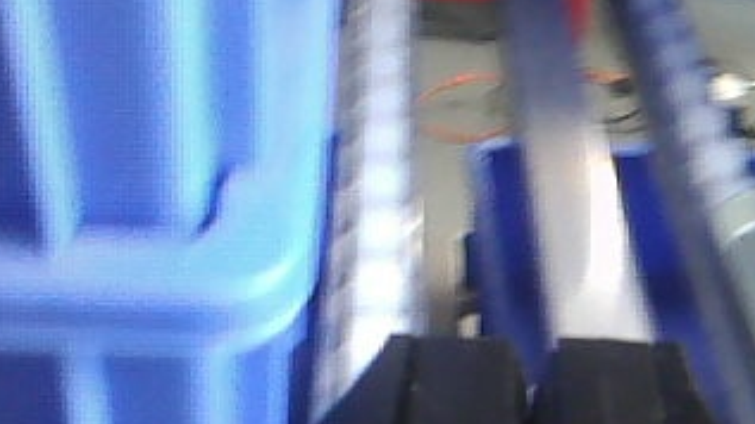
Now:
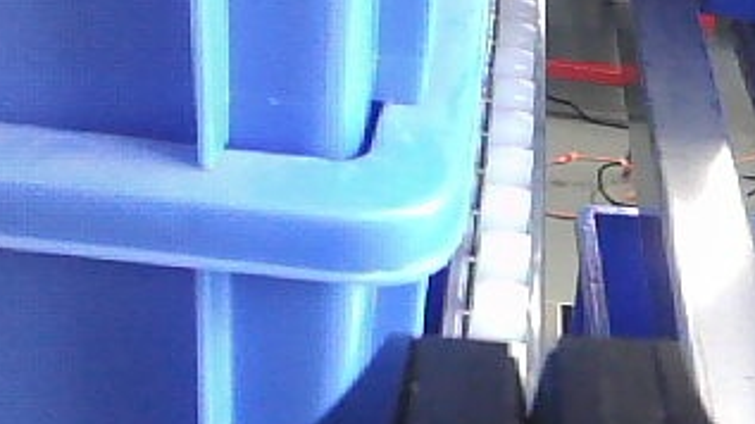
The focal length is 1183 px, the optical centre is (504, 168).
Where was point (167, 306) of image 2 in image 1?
[30, 386]
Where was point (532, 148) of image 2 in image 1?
[407, 115]
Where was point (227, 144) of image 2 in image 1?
[73, 230]
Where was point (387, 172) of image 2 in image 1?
[234, 245]
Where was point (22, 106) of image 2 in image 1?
out of view
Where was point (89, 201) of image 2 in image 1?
out of view
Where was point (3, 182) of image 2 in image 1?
out of view
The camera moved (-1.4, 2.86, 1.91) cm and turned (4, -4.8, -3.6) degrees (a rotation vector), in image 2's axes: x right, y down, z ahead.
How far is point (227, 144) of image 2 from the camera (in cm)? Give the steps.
Match in image 1: (73, 230)
Lens distortion: small
Corrected for the turn = (73, 230) rotated by (-4, 4.8, 3.6) degrees = (175, 287)
Parallax in y = 287 - 144 = 143 px
Pixels from centre = 287 - 168 = 119 px
Depth = (focal length * move down - pixels from centre * move ahead) / parallax = (1183 * 2.86 - 119 * 1.91) / 143 = (3383.38 - 227.29) / 143 = 3156.09 / 143 = 22.1 cm
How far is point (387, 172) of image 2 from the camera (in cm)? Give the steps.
Match in image 1: (234, 245)
Lens distortion: small
Corrected for the turn = (234, 245) rotated by (-4, 4.8, 3.6) degrees = (328, 313)
Parallax in y = 313 - 172 = 141 px
Pixels from centre = 313 - 168 = 145 px
Depth = (focal length * move down - pixels from centre * move ahead) / parallax = (1183 * 2.86 - 145 * 1.91) / 141 = (3383.38 - 276.95) / 141 = 3106.43 / 141 = 22.0 cm
